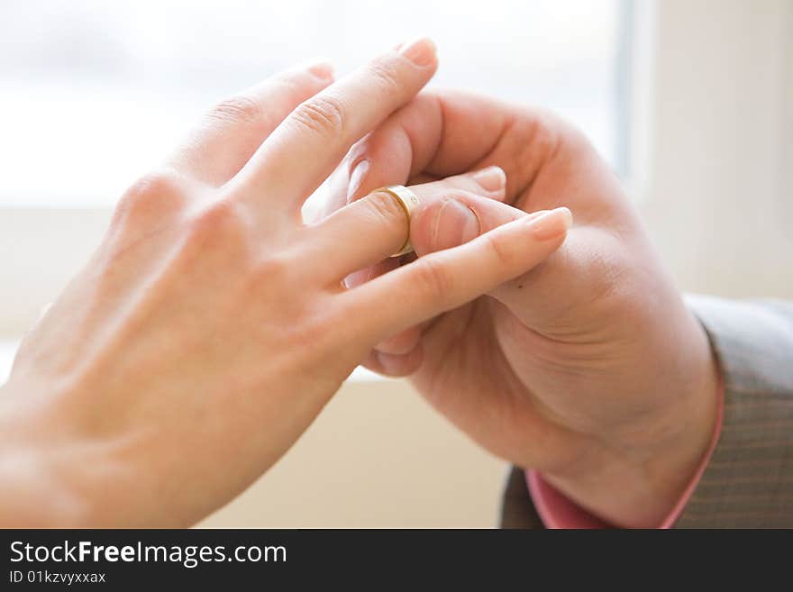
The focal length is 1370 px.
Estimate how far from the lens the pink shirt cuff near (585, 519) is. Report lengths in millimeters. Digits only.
488
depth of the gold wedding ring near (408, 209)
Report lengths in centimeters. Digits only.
37.2
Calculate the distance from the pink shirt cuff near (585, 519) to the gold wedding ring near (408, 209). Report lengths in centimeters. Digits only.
16.8
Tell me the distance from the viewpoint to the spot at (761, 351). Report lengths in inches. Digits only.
18.1
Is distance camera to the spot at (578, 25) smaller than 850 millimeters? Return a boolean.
True
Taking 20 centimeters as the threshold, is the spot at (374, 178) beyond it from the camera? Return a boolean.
True
